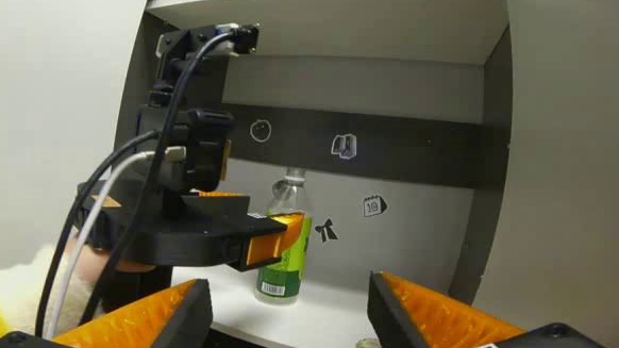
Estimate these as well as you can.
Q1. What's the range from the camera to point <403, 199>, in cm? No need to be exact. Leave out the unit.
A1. 50

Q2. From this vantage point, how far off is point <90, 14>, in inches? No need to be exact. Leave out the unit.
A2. 12

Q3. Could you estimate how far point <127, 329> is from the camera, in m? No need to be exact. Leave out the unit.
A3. 0.10

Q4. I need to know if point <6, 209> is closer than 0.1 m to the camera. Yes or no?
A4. No

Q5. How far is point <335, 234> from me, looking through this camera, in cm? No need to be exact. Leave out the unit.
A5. 53

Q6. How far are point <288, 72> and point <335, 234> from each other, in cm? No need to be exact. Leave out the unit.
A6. 32

